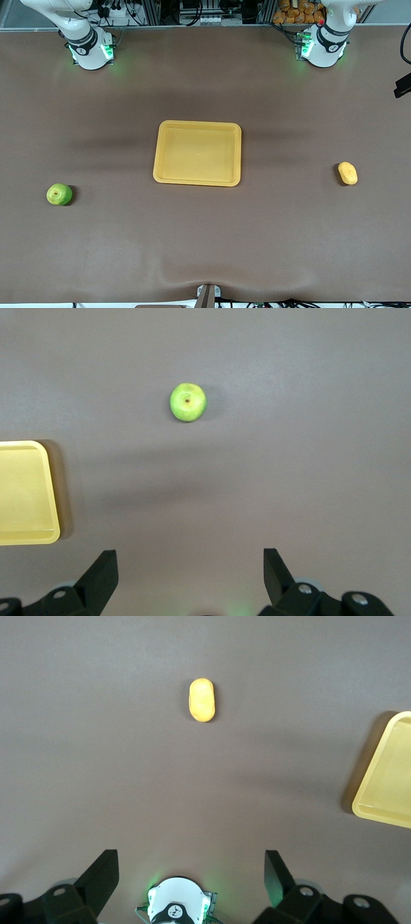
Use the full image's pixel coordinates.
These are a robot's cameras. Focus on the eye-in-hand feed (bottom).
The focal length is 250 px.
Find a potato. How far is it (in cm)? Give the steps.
Position in the image: (201, 699)
Opposite edges: (202, 677), (202, 721)
Size in the image = 721 - 677 = 44 px
Physical size: about 9.1 cm
Depth = focal length * physical size / size in the image = 250 * 9.1 / 44 = 51.7 cm
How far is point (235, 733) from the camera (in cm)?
58.8
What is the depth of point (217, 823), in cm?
66.2
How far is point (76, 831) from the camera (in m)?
0.70
